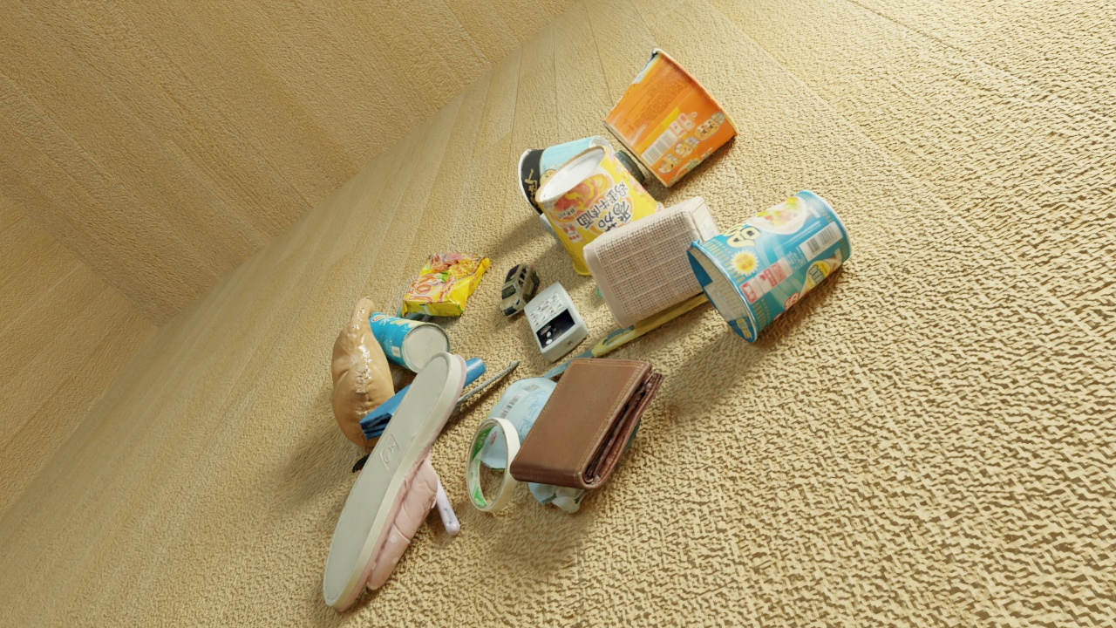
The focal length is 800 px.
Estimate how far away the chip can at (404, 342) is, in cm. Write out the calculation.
Opposite edges: (372, 332), (450, 348)
True span parallel to the image plane ≈ 11.3 cm
Apparent span = √((450 - 372)² + (348 - 332)²) = 80 px
Distance from the camera = focal length · true span / apparent span = 800 · 11.3 / 80 = 113.0 cm
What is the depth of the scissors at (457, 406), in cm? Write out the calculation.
Opposite edges: (352, 469), (519, 363)
True span parallel to the image plane ≈ 22.9 cm
Apparent span = √((519 - 352)² + (469 - 363)²) = 198 px
Distance from the camera = focal length · true span / apparent span = 800 · 22.9 / 198 = 92.5 cm
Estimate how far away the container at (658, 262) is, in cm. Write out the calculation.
Opposite edges: (599, 288), (719, 231)
True span parallel to the image plane ≈ 12.9 cm
Apparent span = √((719 - 599)² + (288 - 231)²) = 133 px
Distance from the camera = focal length · true span / apparent span = 800 · 12.9 / 133 = 77.6 cm
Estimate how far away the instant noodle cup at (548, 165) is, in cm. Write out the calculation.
Opposite edges: (525, 200), (600, 135)
True span parallel to the image plane ≈ 14.5 cm
Apparent span = √((600 - 525)² + (200 - 135)²) = 99 px
Distance from the camera = focal length · true span / apparent span = 800 · 14.5 / 99 = 117.2 cm
